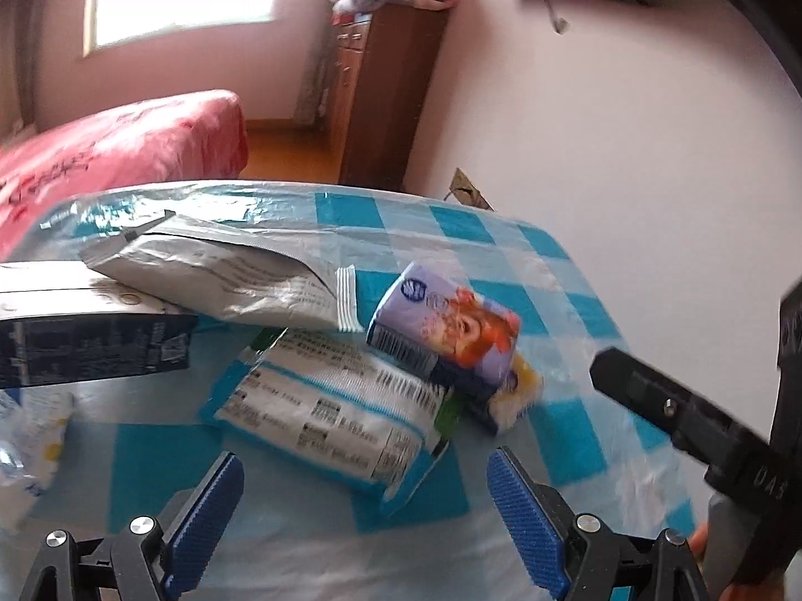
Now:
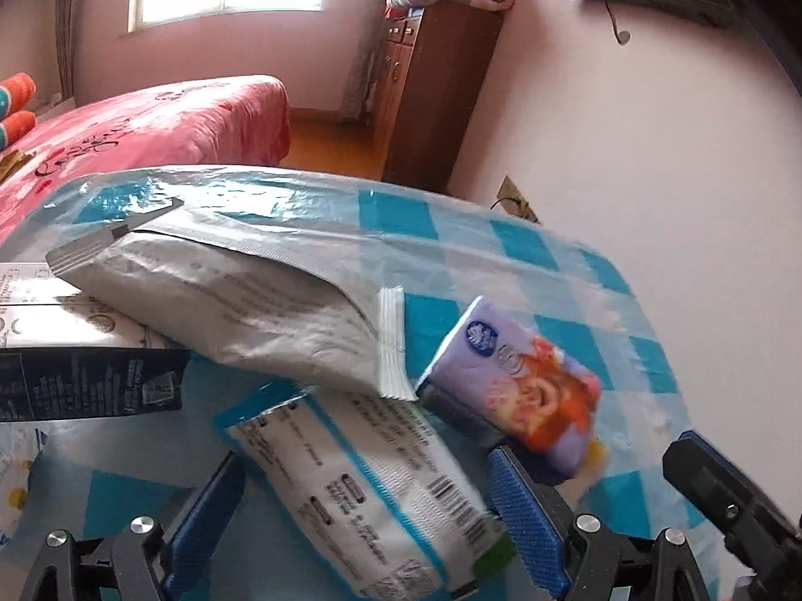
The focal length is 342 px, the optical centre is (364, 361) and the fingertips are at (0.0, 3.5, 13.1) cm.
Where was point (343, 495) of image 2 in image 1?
[326, 411]
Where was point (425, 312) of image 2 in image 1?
[375, 283]
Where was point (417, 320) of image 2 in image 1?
[368, 289]
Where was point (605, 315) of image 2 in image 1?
[541, 276]
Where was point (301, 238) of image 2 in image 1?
[271, 235]
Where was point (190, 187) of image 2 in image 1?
[173, 201]
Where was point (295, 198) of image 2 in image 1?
[262, 205]
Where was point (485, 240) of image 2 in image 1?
[426, 224]
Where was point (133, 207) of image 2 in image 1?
[124, 221]
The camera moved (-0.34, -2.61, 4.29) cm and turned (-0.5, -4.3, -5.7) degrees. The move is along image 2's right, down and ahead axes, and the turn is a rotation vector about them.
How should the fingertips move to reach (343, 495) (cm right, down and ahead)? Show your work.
Match in image 1: (326, 411)
Lens distortion: too large to triangulate
Estimated depth ≈ 9.6 cm
Right of the camera ≈ -0.6 cm
Down from the camera ≈ 4.0 cm
From the fingertips = (right, down, depth) − fingertips = (-0.6, 4.0, 9.6) − (0.0, 3.5, 13.1) = (-0.6, 0.5, -3.5) cm
Would the fingertips close on that exact spot? maybe
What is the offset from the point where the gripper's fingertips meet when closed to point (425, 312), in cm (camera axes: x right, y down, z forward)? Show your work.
Match in image 1: (375, 283)
Lens distortion: small
Without the rotation = (375, 283) rotated by (0.5, 4.3, 5.7) degrees = (409, 282)
Shift in y = 282 − 312 = -30 px
Pixels from centre = 282 − 361 = -79 px
Depth = (focal length × move down − pixels from centre × move ahead) / shift = (342 × (-2.61) − (-79) × 4.29) / (-30) = (-892.62 − (-338.91)) / (-30) = -553.71 / (-30) = 18.5 cm
Right of the camera = (x − centre x) × depth / focal length = (425 − 364) × 18.5 / 342 = 3.3 cm
Down from the camera = (y − centre y) × depth / focal length = (312 − 361) × 18.5 / 342 = -2.7 cm
From the fingertips = (right, down, depth) − fingertips = (3.3, -2.7, 18.5) − (0.0, 3.5, 13.1) = (3.3, -6.2, 5.4) cm
Would the fingertips close on that exact spot? no
